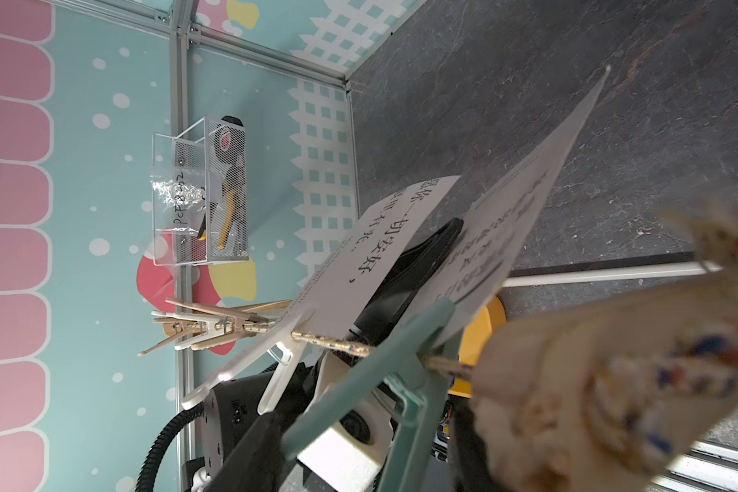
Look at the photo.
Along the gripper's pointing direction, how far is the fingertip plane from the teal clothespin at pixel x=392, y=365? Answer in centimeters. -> Around 0.9 cm
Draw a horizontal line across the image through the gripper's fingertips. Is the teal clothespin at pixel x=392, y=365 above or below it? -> Above
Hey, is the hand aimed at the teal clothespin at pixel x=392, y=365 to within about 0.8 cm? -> No
